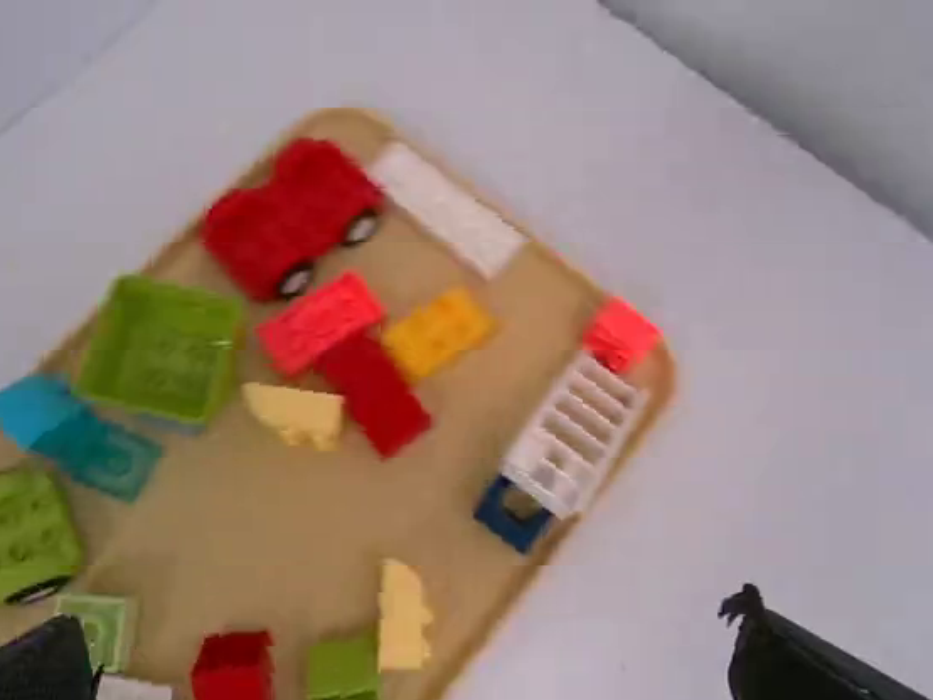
With the camera unmoved, the horizontal direction the pale yellow block located at 305,416 must move in to be centred is right.
The way the green block located at 344,665 must go, vertically in the frame, to land at the red block located at 357,369 is up.
In image terms, the vertical direction the green block located at 344,665 must move to reach the pale yellow block located at 305,416 is up.
Horizontally, the red block located at 357,369 falls on this side of the gripper in the photo: left
In image coordinates, the gripper lies on the following side of the green block located at 344,665: right.
